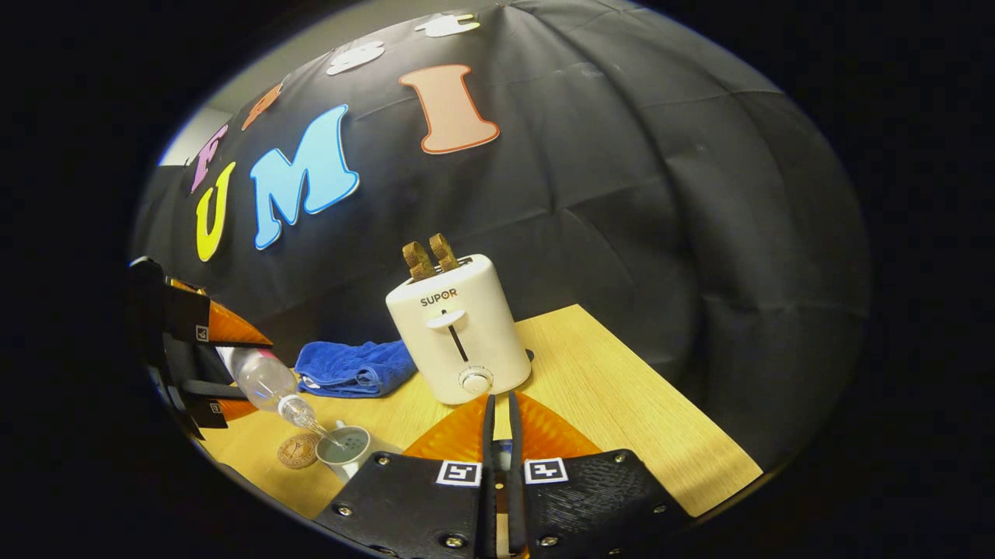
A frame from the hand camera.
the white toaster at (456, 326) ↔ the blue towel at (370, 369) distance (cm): 18.6
